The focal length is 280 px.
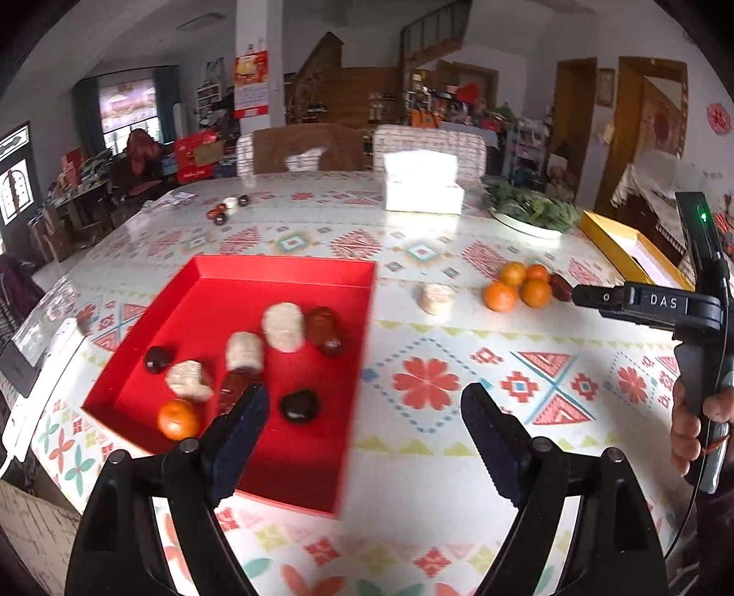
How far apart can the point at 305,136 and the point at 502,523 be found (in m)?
1.04

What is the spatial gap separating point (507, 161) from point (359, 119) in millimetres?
2083

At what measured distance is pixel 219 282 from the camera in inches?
12.21

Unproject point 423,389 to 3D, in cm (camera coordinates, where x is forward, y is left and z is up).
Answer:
(21.2, -4.5, -6.3)

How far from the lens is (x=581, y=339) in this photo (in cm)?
24.7

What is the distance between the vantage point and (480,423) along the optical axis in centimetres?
8.8

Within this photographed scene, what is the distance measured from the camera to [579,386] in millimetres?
202

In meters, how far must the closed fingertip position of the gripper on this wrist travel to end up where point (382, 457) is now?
0.08

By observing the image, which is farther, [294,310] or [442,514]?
[294,310]

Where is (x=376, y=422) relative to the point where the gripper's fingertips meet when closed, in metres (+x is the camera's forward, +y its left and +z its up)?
(0.060, -0.008, -0.046)

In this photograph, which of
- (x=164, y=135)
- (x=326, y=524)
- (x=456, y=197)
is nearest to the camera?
(x=326, y=524)

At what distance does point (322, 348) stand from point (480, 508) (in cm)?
16.8

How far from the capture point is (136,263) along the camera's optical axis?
14.37 inches

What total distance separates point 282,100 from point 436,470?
298.9 centimetres

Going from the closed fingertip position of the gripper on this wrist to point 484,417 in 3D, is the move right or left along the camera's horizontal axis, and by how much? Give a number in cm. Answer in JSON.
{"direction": "right", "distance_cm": 4.1}

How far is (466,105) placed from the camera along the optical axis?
2326 millimetres

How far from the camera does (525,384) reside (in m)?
0.21

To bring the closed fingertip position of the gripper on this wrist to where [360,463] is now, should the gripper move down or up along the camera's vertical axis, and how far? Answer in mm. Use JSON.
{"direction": "down", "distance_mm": 67}

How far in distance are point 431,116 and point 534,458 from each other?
9.468 ft

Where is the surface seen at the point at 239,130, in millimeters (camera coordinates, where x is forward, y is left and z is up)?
(2103, 1204, 1699)

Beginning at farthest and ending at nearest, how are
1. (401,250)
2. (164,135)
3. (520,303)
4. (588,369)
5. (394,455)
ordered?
(164,135) → (401,250) → (520,303) → (588,369) → (394,455)

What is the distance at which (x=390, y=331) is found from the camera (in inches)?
10.21

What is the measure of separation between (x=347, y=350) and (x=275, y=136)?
915 millimetres

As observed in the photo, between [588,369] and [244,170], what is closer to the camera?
[588,369]

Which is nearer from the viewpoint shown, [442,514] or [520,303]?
[442,514]

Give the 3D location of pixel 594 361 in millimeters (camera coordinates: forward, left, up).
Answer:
(222, -242, -55)

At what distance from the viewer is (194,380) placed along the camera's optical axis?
0.18 meters
